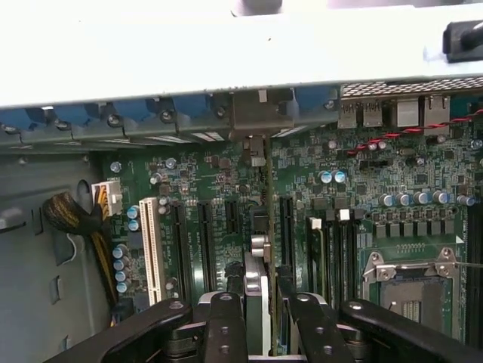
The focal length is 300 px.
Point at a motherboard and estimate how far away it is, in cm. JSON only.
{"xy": [370, 226], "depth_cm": 22.6}
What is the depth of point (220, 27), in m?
0.069
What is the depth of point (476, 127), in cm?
21.9
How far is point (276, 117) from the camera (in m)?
0.113
